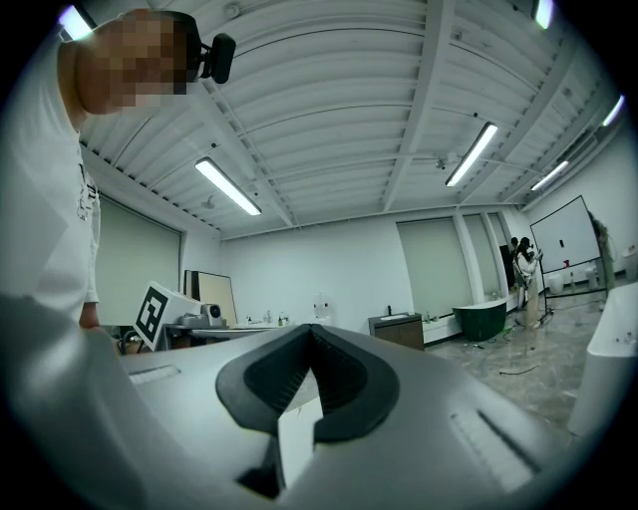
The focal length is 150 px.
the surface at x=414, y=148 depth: 142 centimetres
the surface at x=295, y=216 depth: 321 centimetres
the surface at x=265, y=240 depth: 349 centimetres
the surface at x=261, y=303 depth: 311 centimetres
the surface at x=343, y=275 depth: 298 centimetres
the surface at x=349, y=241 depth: 315 centimetres
